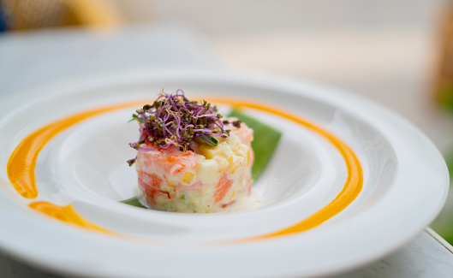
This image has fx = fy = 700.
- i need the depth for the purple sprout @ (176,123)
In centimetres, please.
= 40.0
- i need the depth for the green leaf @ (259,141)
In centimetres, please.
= 47.1
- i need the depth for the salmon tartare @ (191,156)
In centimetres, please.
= 38.7
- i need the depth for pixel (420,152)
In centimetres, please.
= 39.8
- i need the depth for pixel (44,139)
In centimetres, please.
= 42.7
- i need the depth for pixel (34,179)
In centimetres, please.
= 37.7
